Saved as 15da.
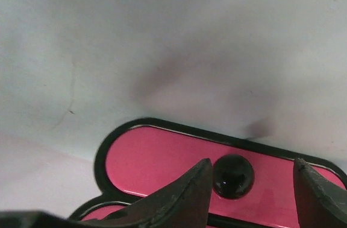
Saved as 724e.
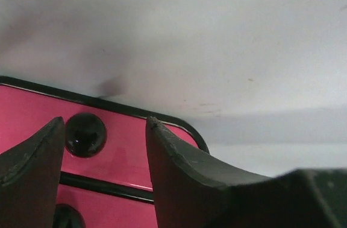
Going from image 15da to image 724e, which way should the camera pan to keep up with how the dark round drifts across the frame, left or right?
left
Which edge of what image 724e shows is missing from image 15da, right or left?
right
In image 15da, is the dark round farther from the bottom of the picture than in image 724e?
no
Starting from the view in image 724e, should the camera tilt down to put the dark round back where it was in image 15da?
no
